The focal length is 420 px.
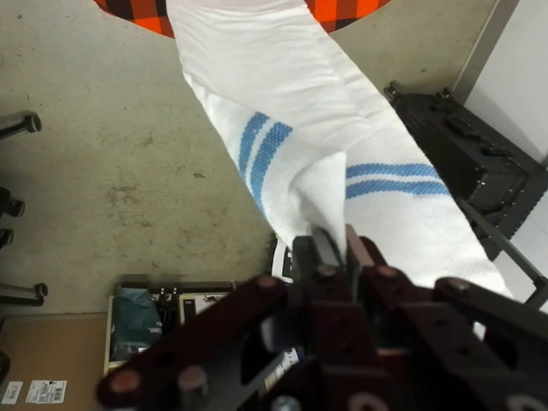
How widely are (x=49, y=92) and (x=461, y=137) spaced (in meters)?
1.489

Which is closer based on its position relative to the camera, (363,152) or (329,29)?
(363,152)

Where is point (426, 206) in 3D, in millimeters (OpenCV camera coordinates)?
(72, 0, 201)

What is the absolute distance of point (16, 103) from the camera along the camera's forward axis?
4.905ft

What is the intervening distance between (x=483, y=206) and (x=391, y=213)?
4.643 feet

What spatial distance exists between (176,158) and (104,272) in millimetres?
795

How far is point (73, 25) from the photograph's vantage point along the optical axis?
54.51 inches

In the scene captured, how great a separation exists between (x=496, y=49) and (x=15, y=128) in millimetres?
1800

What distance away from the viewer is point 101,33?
1.420 metres

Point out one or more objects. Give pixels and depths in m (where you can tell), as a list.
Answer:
- white towel (320, 115)
- black suitcase (480, 162): 1.380 m

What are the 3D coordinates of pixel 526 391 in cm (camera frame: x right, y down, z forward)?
(4.5, 3.3, 7.7)

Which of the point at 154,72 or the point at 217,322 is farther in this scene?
the point at 154,72

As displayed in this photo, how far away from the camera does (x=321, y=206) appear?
0.537ft

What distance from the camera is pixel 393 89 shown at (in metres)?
1.783

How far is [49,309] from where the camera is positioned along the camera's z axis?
2.218 meters

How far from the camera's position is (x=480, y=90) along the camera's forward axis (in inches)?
67.62

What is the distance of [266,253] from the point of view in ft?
7.624

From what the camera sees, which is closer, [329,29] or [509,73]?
[329,29]
